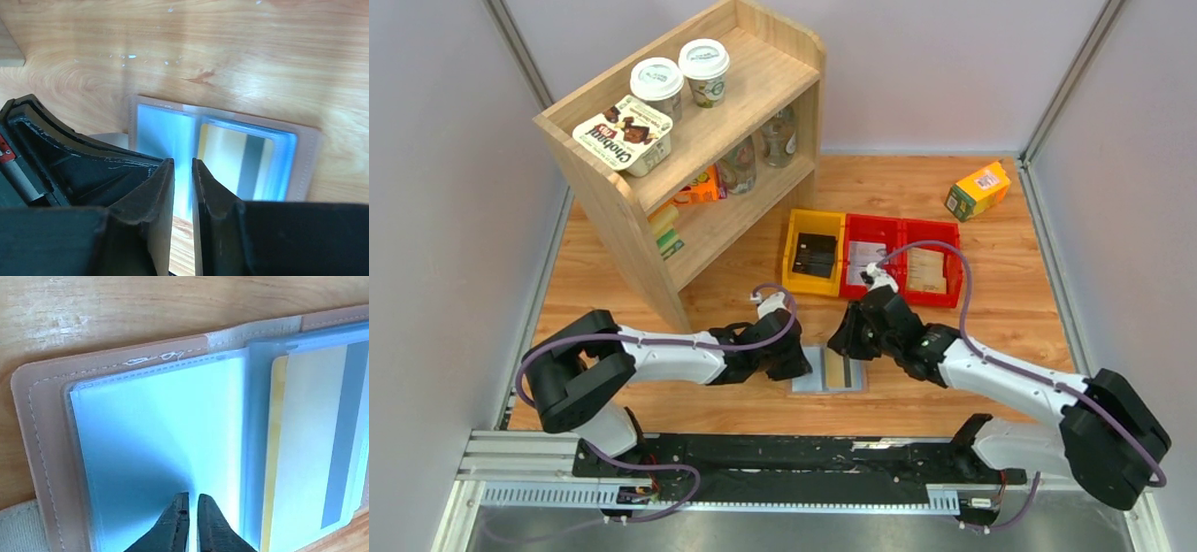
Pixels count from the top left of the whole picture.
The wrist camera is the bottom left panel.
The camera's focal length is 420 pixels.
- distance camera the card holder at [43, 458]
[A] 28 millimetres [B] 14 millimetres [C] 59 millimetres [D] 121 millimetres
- D
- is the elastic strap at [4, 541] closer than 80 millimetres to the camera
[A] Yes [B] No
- B
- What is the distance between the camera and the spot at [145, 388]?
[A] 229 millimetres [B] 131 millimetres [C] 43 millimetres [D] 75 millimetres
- B
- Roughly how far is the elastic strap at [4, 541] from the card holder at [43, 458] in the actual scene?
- 28 millimetres
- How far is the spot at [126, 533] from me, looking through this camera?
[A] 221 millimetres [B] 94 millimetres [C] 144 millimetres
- C
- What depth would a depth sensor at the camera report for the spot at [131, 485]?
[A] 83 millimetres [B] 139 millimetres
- B
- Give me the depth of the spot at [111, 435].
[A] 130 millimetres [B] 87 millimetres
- A
